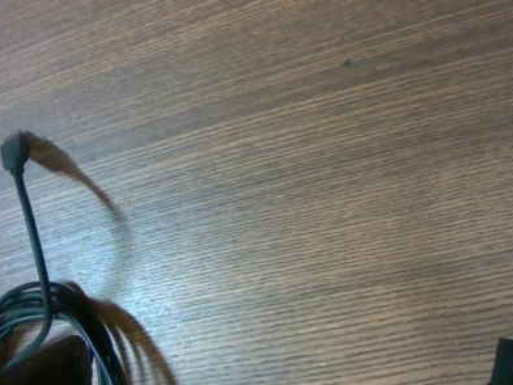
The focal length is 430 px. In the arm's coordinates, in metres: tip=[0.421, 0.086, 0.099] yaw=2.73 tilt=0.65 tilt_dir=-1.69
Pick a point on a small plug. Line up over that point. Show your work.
Small plug: at (16, 144)
Where the gripper would land: (347, 320)
Offset right in the picture ≈ -0.199 m
Offset up in the picture ≈ 0.099 m
Picture right, in the arm's axes = (cos(yaw), sin(yaw)) = (cos(2.73), sin(2.73)) = (-0.916, 0.400)
Picture up, in the arm's axes = (-sin(yaw), cos(yaw)) = (-0.400, -0.916)
Move = offset right × picture right + offset up × picture up = -0.199 × (-0.916, 0.400) + 0.099 × (-0.400, -0.916) = (0.143, -0.170) m
New position = tip + move = (0.421, 0.086) + (0.143, -0.170) = (0.564, -0.084) m
Length of the move = √(0.143² + (-0.170)²) = 0.222 m
Lined up to begin with (within 0.02 m)? 0.222 ≥ 0.02, so no
